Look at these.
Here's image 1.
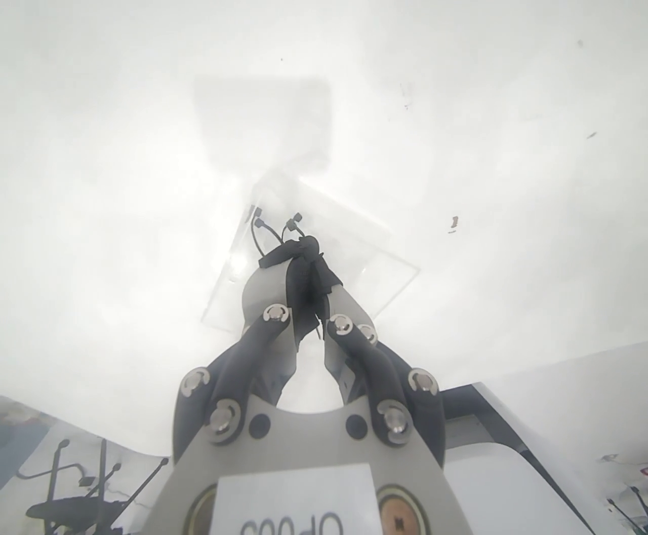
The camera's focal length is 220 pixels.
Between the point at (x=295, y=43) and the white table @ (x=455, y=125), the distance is 9.0 cm.
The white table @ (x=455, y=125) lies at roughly 12.1 cm from the camera.
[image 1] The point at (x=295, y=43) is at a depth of 10.3 cm.
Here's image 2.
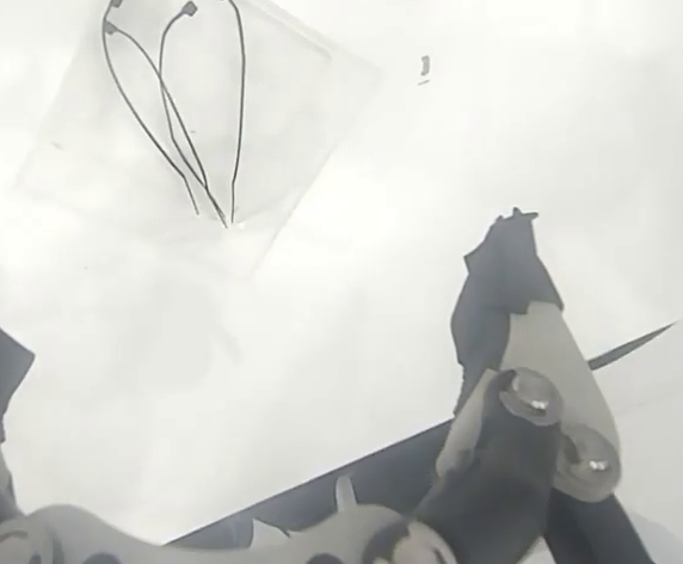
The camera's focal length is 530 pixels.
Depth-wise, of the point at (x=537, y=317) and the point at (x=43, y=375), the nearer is the point at (x=537, y=317).
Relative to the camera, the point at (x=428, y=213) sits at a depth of 26.6 cm.
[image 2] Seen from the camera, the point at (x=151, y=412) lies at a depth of 27.9 cm.
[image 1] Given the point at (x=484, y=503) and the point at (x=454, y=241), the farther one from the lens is the point at (x=484, y=503).
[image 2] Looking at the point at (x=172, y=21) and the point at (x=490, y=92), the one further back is the point at (x=490, y=92).
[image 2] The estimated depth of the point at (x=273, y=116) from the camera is 21.3 cm.
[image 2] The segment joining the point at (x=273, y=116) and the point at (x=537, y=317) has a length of 14.3 cm.
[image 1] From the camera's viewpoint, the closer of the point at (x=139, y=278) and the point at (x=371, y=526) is the point at (x=371, y=526).
